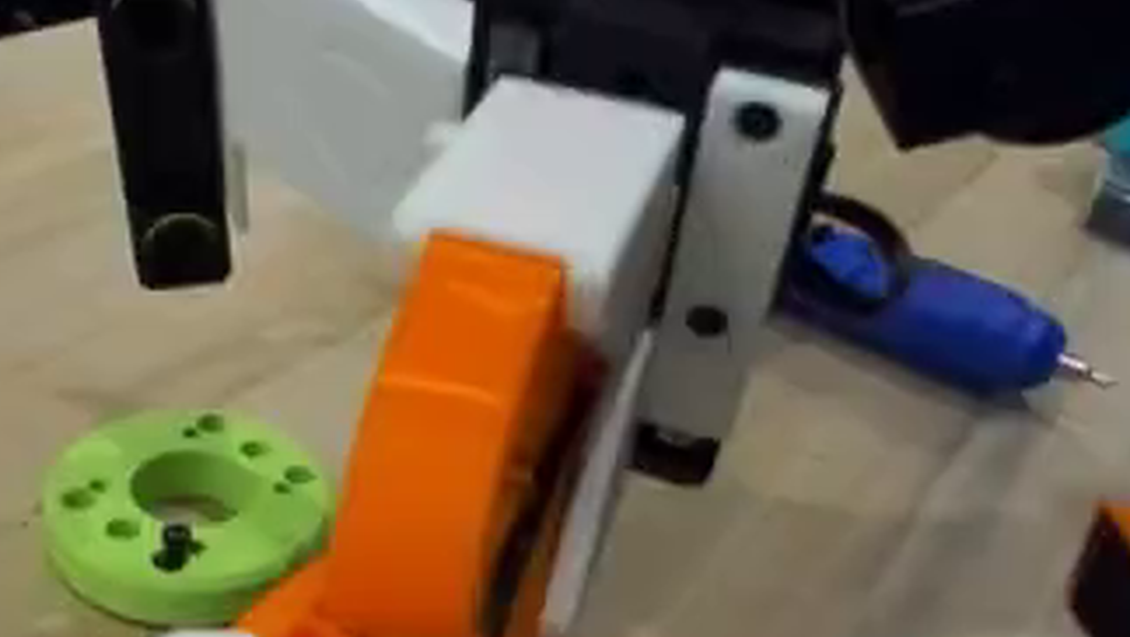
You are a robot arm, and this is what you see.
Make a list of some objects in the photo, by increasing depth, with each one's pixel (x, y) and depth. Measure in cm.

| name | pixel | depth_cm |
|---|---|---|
| green round plastic disc | [159, 519] | 40.8 |
| blue electric screwdriver | [855, 278] | 57.0 |

